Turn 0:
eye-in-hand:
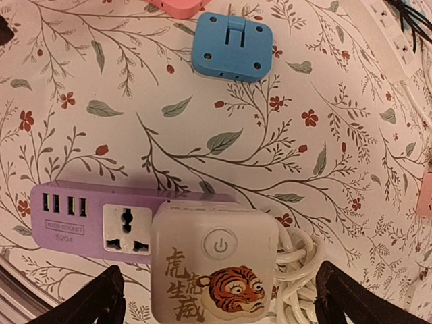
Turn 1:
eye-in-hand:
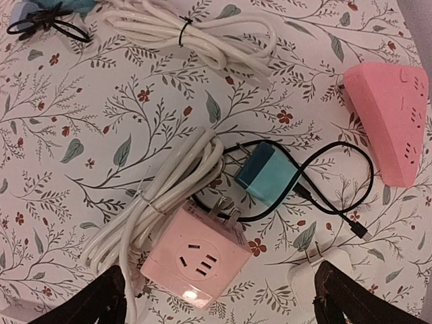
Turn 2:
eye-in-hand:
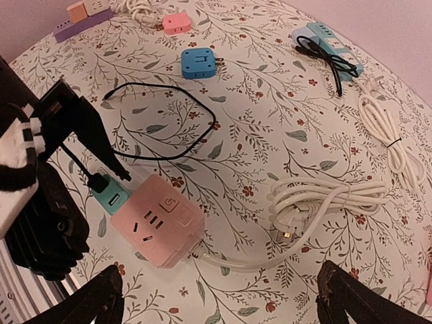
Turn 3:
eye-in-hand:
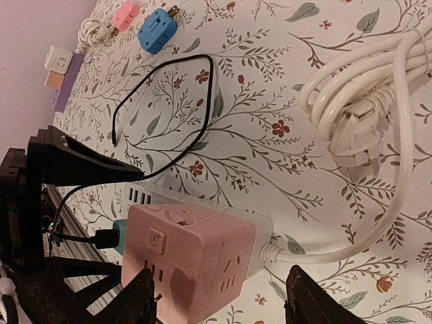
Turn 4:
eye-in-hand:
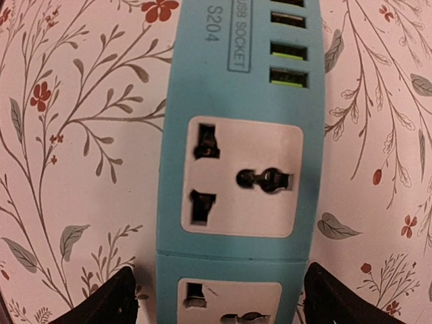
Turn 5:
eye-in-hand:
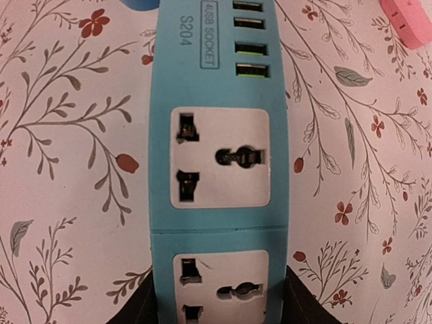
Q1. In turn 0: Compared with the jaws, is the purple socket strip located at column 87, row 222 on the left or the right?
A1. Looks like left.

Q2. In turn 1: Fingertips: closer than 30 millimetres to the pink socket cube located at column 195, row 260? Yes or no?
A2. no

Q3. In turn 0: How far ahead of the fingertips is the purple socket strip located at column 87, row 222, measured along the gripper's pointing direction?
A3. About 44 millimetres along the axis.

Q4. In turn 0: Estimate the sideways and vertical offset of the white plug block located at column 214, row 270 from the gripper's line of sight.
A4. 2 millimetres to the left and 10 millimetres up, roughly.

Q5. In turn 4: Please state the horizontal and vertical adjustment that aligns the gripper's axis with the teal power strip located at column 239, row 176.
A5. Correction is 5 millimetres to the right and 55 millimetres up.

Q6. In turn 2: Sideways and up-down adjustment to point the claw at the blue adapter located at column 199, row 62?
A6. Adjust 29 millimetres to the left and 85 millimetres up.

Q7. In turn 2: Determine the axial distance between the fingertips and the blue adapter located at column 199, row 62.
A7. Roughly 330 millimetres.

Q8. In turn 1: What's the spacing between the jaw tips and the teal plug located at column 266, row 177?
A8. About 104 millimetres from the teal plug located at column 266, row 177.

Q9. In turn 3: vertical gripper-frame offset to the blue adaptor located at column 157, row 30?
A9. 133 millimetres up relative to the gripper axis.

